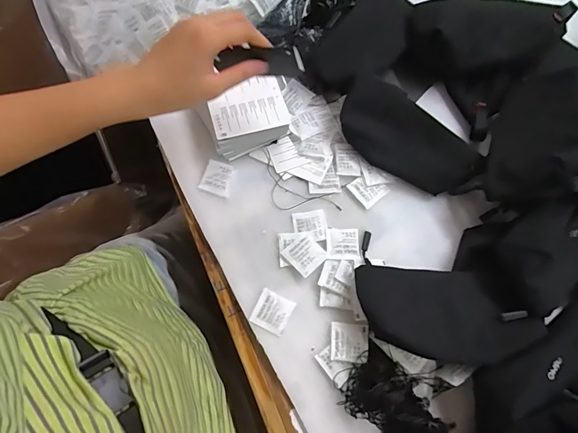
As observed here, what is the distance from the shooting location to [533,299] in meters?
0.370

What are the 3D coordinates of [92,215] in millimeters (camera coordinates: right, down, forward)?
(-340, -1, 652)

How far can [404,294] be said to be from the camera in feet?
1.333

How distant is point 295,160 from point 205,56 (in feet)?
0.607

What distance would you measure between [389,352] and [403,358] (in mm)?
15

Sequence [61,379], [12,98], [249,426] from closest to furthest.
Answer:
[61,379]
[12,98]
[249,426]

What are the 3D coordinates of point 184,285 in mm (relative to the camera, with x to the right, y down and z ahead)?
(-141, 92, 508)

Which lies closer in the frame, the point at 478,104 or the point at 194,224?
the point at 194,224

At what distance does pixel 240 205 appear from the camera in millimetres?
462

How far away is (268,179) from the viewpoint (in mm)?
476

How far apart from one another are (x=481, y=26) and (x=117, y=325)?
54.9cm

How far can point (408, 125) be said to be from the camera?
1.566 ft

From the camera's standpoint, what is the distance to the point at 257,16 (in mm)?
513

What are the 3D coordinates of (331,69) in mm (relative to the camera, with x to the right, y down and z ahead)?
(57, -196, 503)

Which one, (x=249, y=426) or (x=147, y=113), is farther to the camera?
(x=249, y=426)

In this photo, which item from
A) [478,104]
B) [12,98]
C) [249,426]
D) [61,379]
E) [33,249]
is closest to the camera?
[61,379]

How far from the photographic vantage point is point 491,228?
446 millimetres

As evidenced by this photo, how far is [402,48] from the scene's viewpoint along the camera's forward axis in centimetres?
51.3

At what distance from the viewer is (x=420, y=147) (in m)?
0.480

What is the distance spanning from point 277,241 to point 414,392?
0.219 meters

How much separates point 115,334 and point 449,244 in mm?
390

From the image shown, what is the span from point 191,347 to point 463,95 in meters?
0.484
